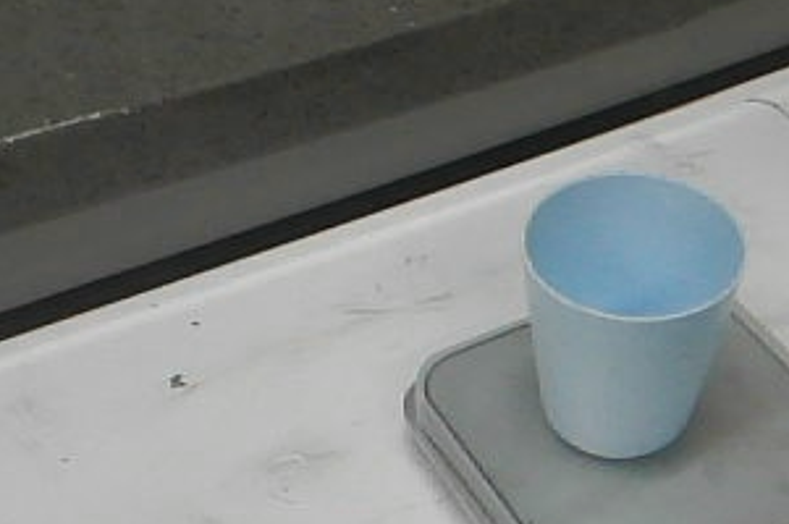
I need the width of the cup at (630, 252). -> I'd put it at 64 mm.
